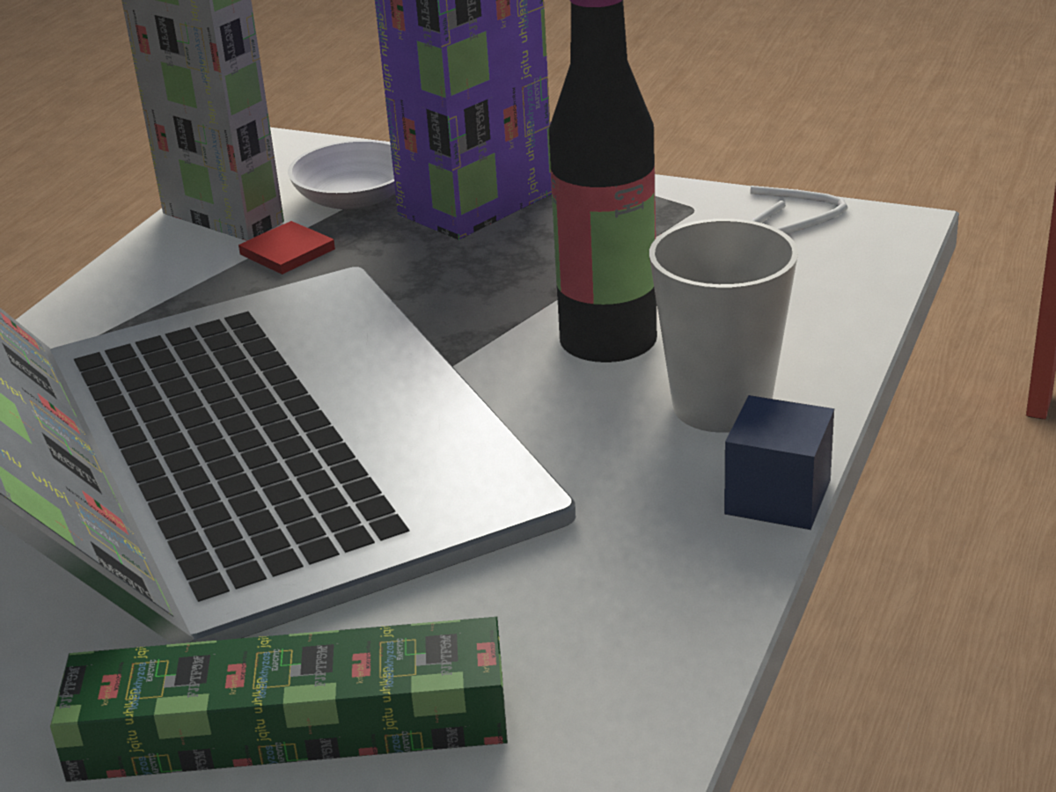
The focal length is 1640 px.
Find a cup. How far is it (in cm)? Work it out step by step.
Pixel: (722, 320)
Edge pixels: (693, 427), (729, 218)
Size in the image = sqrt((729 - 693)^2 + (427 - 218)^2) = 212 px
True size ≈ 11.8 cm
Distance from the camera = focal length * true size / size in the image = 1640 * 11.8 / 212 = 91.3 cm
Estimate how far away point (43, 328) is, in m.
1.053
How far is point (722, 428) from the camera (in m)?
0.908
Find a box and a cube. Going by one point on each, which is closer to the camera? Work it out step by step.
Box: pixel (280, 699), depth ≈ 69.7 cm
Cube: pixel (778, 461), depth ≈ 81.6 cm
Comparison: 69.7 < 81.6
Closer: box
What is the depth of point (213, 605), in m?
0.787
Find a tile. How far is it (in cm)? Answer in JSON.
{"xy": [286, 247], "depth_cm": 111.3}
